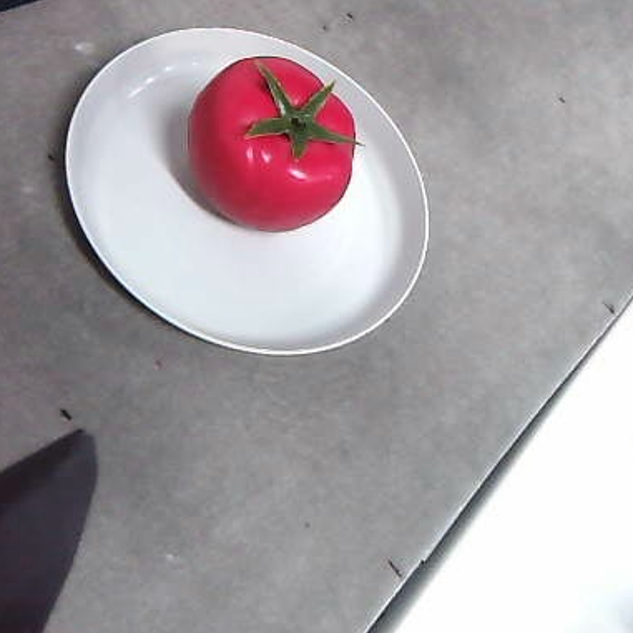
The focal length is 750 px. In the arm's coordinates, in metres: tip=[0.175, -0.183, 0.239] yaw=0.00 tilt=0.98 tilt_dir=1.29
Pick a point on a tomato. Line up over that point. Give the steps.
Tomato: pixel (271, 132)
Going straight down, the gripper lands at: (169, 621)
Gap right in the picture ≈ 0.006 m
Gap up in the picture ≈ 0.193 m
Picture right, in the arm's axes = (cos(yaw), sin(yaw)) = (cos(0.00), sin(0.00)) = (1.000, 0.000)
Picture up, in the arm's axes = (-sin(yaw), cos(yaw)) = (0.000, 1.000)
Move = gap right · picture right + gap up · picture up = 0.006 · (1.000, 0.000) + 0.193 · (0.000, 1.000) = (0.006, 0.193) m
Target = tip + move = (0.175, -0.183) + (0.006, 0.193) = (0.181, 0.010) m
Length of the move = √(0.006² + 0.193²) = 0.193 m
Lined up already (within 0.02 m)? 0.193 ≥ 0.02, so no
